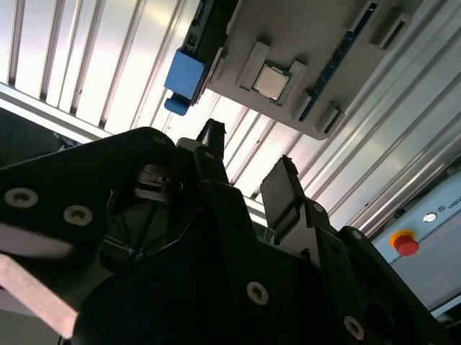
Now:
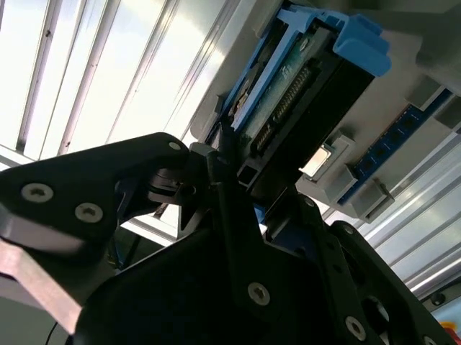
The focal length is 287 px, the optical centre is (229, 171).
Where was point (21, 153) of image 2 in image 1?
[44, 101]
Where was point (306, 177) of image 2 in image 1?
[272, 101]
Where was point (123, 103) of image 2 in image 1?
[122, 51]
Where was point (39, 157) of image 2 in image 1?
[59, 105]
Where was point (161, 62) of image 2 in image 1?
[149, 13]
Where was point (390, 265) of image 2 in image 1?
[358, 186]
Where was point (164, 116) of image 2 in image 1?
[155, 60]
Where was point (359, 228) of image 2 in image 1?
[325, 151]
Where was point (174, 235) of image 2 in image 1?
hidden
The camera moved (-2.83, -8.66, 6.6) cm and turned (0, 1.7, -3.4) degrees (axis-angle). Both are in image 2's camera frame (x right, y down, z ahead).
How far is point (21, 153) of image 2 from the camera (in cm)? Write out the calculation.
In image 1: (44, 101)
Lens distortion: small
Without the rotation = (44, 101) rotated by (0, -1.7, 3.4) degrees = (36, 88)
Parallax in y = 88 - 153 = -65 px
Pixels from centre = 88 - 171 = -83 px
Depth = (focal length * move down - pixels from centre * move ahead) / parallax = (287 * (-8.66) - (-83) * 6.6) / (-65) = (-2485.42 - (-547.8)) / (-65) = -1937.62 / (-65) = 29.8 cm
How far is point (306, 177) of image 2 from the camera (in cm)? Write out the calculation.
In image 1: (272, 101)
Lens distortion: small
Without the rotation = (272, 101) rotated by (0, -1.7, 3.4) degrees = (267, 104)
Parallax in y = 104 - 177 = -73 px
Pixels from centre = 104 - 171 = -67 px
Depth = (focal length * move down - pixels from centre * move ahead) / parallax = (287 * (-8.66) - (-67) * 6.6) / (-73) = (-2485.42 - (-442.2)) / (-73) = -2043.22 / (-73) = 28.0 cm
